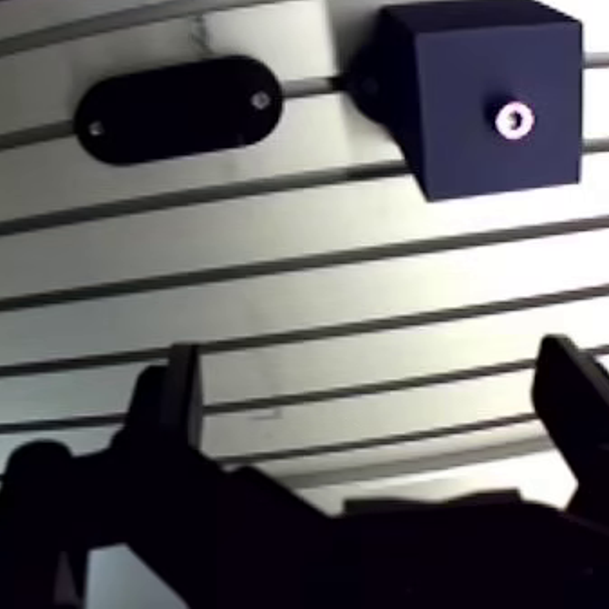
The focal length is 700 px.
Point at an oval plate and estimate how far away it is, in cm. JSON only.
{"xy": [179, 109], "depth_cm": 32.8}
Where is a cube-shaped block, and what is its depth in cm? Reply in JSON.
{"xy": [483, 91], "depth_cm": 26.4}
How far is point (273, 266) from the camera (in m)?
0.39
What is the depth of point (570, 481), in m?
0.48
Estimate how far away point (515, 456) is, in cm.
46.6
